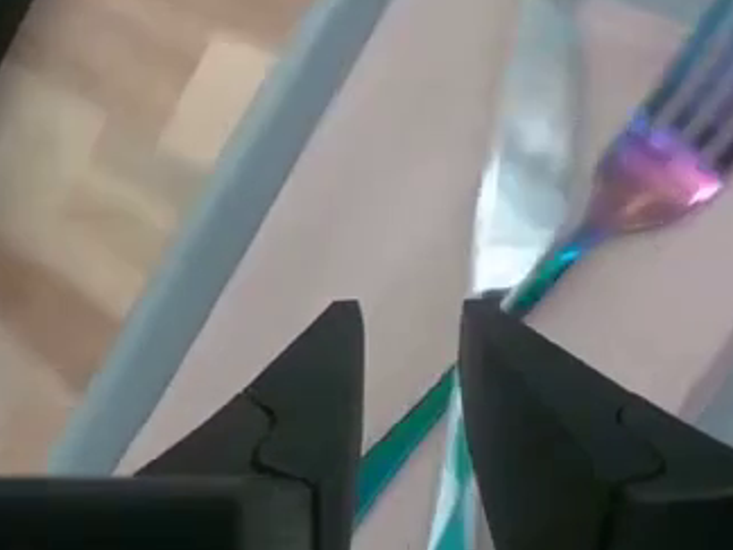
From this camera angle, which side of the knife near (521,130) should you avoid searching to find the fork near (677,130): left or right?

left

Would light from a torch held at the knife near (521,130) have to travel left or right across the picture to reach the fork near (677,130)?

right

